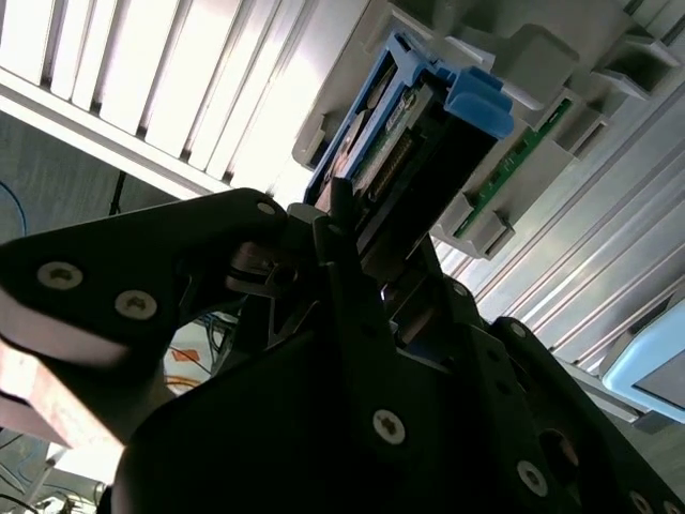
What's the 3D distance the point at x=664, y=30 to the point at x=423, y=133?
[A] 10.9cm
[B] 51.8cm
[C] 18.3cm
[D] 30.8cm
D
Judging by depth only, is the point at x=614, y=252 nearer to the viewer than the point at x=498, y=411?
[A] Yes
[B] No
B
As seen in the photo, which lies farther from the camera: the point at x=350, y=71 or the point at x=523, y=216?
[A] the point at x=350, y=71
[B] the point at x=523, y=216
B
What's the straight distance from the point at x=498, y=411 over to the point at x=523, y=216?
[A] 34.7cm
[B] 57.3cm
A
